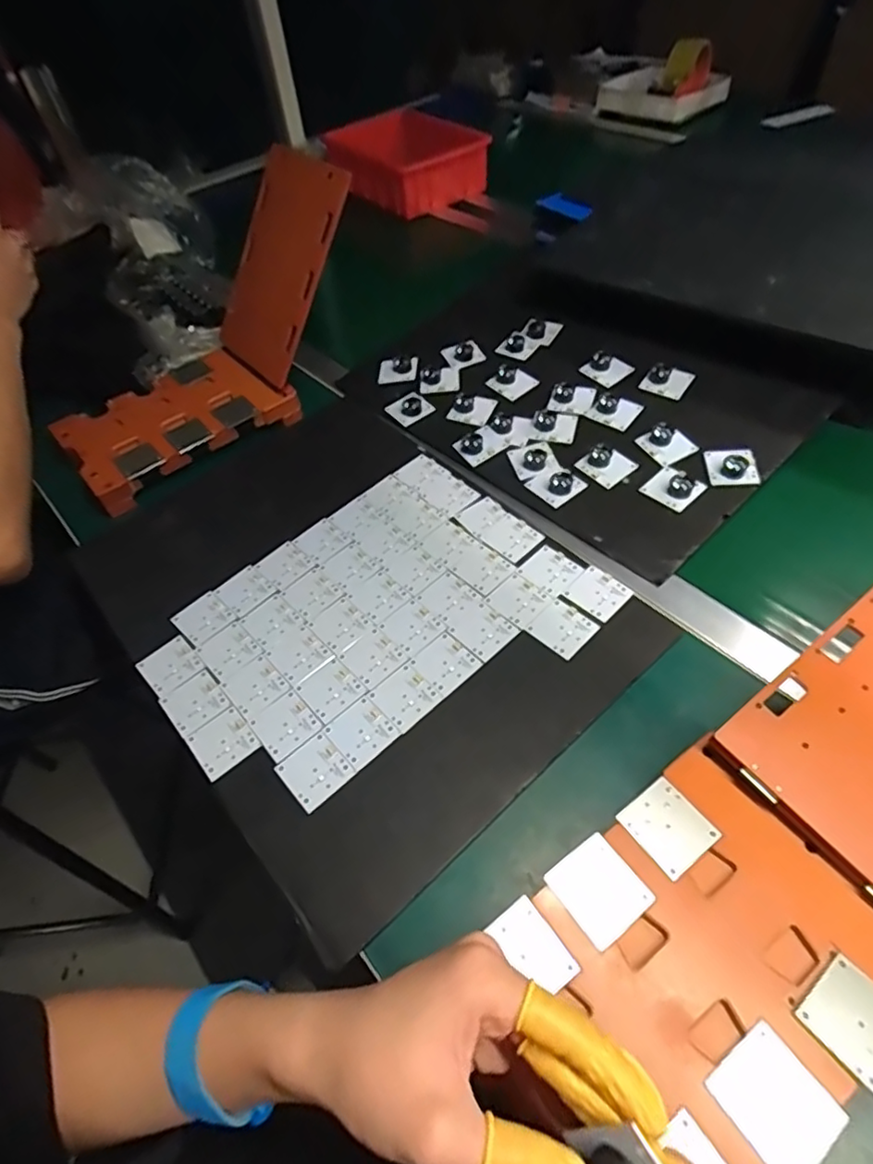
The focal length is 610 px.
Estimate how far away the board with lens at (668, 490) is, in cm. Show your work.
Endpoints: (639, 488), (707, 487)
Actual size ≈ 6.7 cm
Size in pixels = √((707 - 639)² + (488 - 487)²) = 68 px
Depth = focal length × actual size / size in pixels = 610 × 6.7 / 68 = 60.1 cm
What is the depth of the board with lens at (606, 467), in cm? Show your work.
Endpoints: (586, 453), (626, 480)
Actual size ≈ 4.9 cm
Size in pixels = √((626 - 586)² + (480 - 453)²) = 48 px
Depth = focal length × actual size / size in pixels = 610 × 4.9 / 48 = 62.3 cm
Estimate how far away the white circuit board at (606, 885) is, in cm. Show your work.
Endpoints: (567, 854), (629, 928)
Actual size ≈ 5.8 cm
Size in pixels = √((629 - 567)² + (928 - 854)²) = 97 px
Depth = focal length × actual size / size in pixels = 610 × 5.8 / 97 = 36.5 cm
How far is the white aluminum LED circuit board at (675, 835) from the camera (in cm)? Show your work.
Endpoints: (639, 796), (699, 859)
Actual size ≈ 5.6 cm
Size in pixels = √((699 - 639)² + (859 - 796)²) = 87 px
Depth = focal length × actual size / size in pixels = 610 × 5.6 / 87 = 39.3 cm
